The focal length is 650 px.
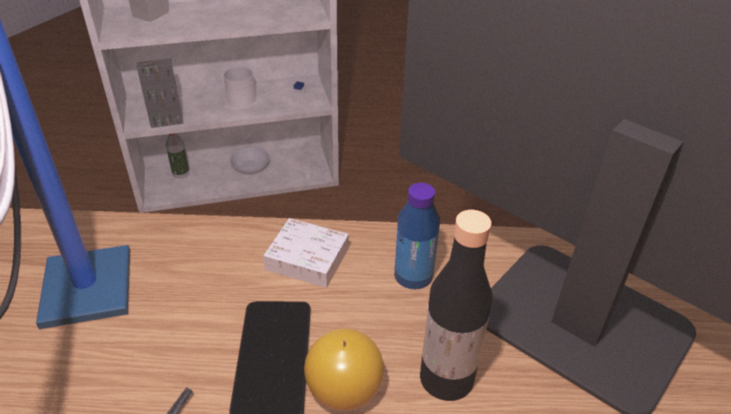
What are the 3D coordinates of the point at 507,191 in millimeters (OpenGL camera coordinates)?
(162, 18, -741)

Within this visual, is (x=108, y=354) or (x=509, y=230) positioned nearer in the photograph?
(x=108, y=354)

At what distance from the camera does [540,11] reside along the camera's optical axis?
60.2cm

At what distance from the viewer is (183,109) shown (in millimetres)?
1967

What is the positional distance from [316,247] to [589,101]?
0.376m

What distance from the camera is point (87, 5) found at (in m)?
1.610

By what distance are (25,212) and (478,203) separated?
1.479 m

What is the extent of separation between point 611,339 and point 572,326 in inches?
1.88

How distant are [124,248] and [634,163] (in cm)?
61.3

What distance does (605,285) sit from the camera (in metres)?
0.680

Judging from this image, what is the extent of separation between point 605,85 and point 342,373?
1.210ft

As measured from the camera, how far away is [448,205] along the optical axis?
2109 millimetres

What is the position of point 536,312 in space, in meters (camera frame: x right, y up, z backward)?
(0.204, -0.126, -0.772)

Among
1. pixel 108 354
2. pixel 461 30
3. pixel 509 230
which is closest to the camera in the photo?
pixel 461 30

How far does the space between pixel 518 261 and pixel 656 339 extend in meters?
0.183

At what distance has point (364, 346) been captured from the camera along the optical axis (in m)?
0.654

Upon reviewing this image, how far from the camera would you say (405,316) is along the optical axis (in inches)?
30.55

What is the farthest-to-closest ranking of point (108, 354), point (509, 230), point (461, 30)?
point (509, 230) → point (108, 354) → point (461, 30)

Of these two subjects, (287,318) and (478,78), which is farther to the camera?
(287,318)

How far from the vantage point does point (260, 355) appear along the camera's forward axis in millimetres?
720

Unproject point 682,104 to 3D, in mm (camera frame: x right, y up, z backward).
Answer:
(273, 88, -559)

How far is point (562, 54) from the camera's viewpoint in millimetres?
610

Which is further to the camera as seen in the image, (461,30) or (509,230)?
(509,230)
